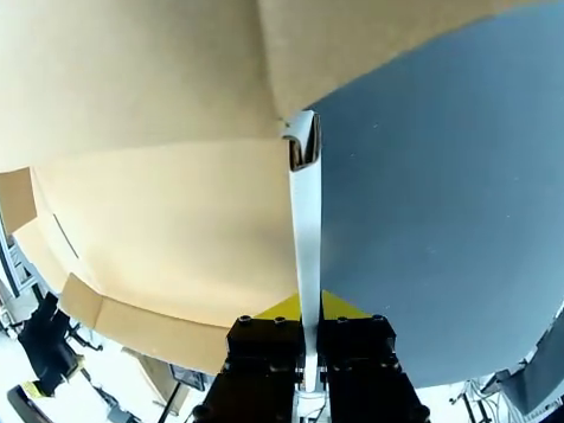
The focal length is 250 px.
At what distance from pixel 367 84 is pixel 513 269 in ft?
0.789

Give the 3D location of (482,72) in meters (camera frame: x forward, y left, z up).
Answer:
(0.130, -0.160, 0.115)

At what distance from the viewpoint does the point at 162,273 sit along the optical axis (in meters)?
0.133

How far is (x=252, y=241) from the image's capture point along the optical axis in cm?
10.7

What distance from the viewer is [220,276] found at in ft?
0.407

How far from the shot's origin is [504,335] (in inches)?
7.84

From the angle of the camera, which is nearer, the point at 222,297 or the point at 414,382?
the point at 222,297

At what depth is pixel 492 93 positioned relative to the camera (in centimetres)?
13.3

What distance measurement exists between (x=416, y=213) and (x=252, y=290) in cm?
13.9

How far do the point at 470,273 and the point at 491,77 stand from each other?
183 mm

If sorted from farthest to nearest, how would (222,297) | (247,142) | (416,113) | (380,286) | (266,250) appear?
(380,286), (416,113), (222,297), (266,250), (247,142)

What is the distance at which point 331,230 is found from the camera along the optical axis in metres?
0.195

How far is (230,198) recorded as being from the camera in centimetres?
9.9

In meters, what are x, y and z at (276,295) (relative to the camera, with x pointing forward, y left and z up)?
(0.125, 0.003, -0.043)

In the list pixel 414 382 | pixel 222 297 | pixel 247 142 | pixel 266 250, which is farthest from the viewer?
pixel 414 382

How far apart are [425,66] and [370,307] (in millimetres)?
215

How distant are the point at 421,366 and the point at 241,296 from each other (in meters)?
0.261

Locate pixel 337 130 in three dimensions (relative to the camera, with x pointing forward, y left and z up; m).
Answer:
(0.172, -0.039, 0.059)

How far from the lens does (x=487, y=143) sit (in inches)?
5.83

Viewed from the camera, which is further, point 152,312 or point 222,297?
point 152,312

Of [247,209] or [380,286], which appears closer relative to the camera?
[247,209]

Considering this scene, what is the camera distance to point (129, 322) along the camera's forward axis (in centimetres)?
15.5

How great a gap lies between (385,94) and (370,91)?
12 millimetres
